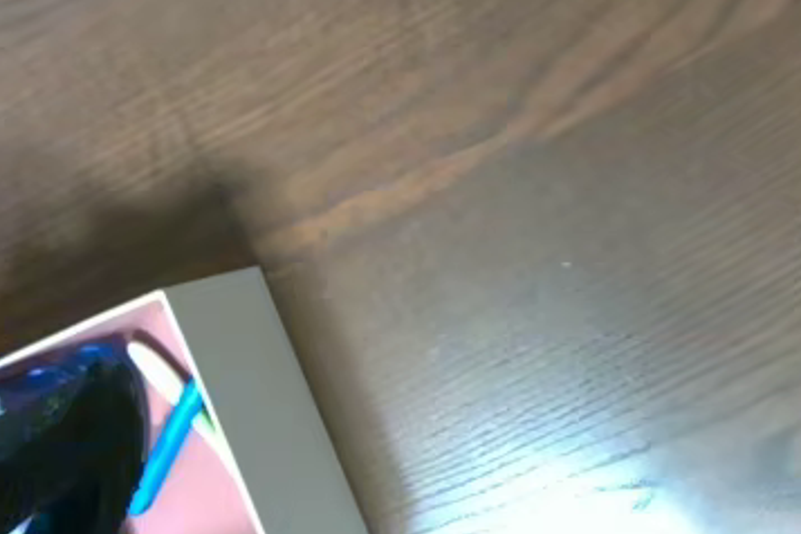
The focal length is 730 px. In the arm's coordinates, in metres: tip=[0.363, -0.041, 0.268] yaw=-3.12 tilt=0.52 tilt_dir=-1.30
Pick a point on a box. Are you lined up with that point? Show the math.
Box: at (254, 508)
Where the gripper would land: (580, 269)
Offset right in the picture ≈ -0.133 m
Offset up in the picture ≈ -0.097 m
Picture right, in the arm's axes = (cos(yaw), sin(yaw)) = (cos(-3.12), sin(-3.12)) = (-1.000, -0.022)
Picture up, in the arm's axes = (-sin(yaw), cos(yaw)) = (0.022, -1.000)
Move = offset right * picture right + offset up * picture up = -0.133 * (-1.000, -0.022) + (-0.097) * (0.022, -1.000) = (0.131, 0.100) m
Target = tip + move = (0.363, -0.041) + (0.131, 0.100) = (0.494, 0.059) m
Distance to move = sqrt(0.131^2 + 0.100^2) = 0.165 m
Lined up (within 0.02 m)? 0.165 >= 0.02, so no
